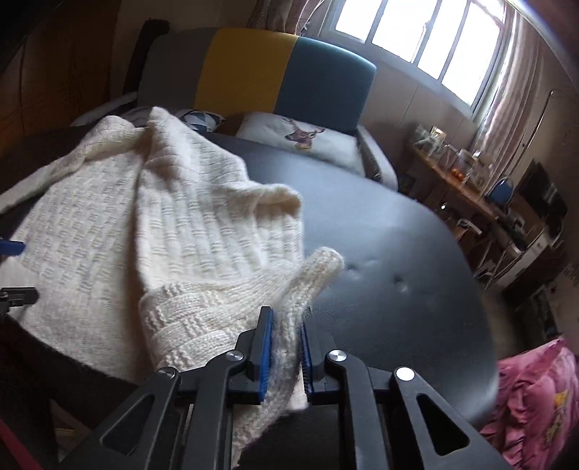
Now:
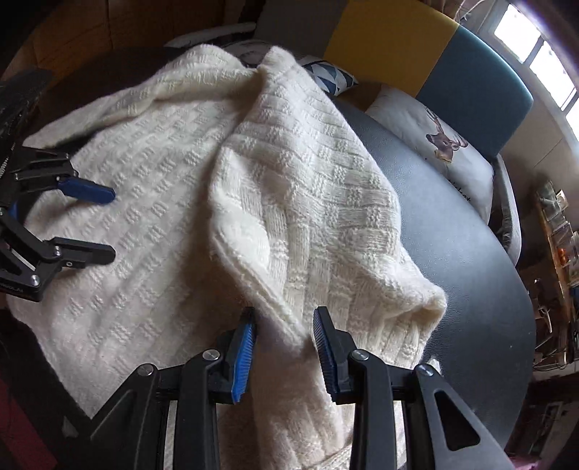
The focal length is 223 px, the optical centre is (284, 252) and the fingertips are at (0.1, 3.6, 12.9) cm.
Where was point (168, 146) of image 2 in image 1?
[105, 181]
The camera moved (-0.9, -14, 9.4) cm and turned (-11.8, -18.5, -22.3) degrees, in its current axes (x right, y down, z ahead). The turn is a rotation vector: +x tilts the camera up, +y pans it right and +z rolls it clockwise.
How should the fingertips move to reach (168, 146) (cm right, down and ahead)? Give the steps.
In image 1: (105, 181)
Lens distortion: too large to triangulate
Estimated depth ≈ 17.7 cm
Right of the camera ≈ -11.2 cm
Down from the camera ≈ -10.2 cm
Offset = (right, down, depth) - fingertips = (-11.2, -10.2, 17.7) - (0.1, 3.6, 12.9) = (-11.3, -13.8, 4.8) cm
Would the fingertips close on that exact spot? no
